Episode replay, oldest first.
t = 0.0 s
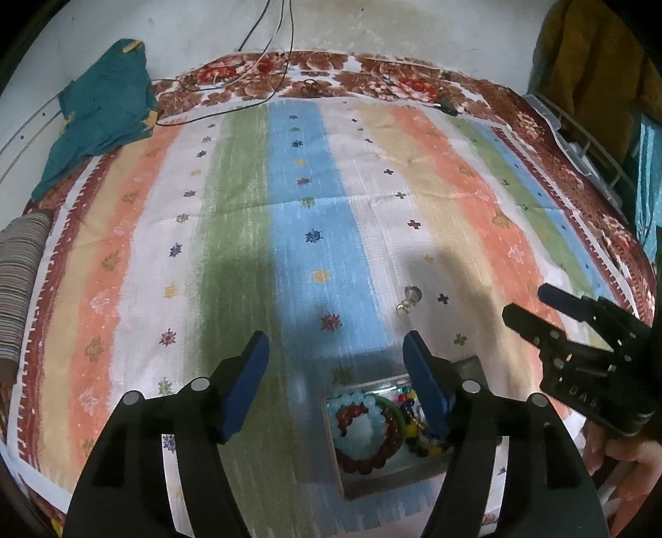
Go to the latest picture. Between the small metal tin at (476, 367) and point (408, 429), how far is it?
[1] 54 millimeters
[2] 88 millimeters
2

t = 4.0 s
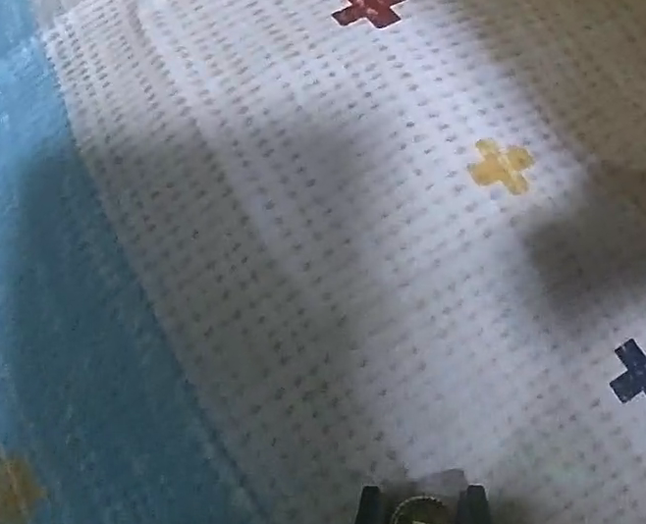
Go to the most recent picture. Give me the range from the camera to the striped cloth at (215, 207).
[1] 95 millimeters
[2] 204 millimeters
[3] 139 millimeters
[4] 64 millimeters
3

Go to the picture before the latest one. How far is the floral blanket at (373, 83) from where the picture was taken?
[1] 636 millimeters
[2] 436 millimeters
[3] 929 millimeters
1

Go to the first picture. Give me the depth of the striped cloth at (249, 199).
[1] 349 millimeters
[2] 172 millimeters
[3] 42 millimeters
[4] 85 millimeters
1

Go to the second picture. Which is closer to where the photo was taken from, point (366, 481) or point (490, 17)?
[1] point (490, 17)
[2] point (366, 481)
2

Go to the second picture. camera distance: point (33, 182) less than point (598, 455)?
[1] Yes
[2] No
2

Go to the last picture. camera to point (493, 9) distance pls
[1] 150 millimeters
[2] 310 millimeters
1

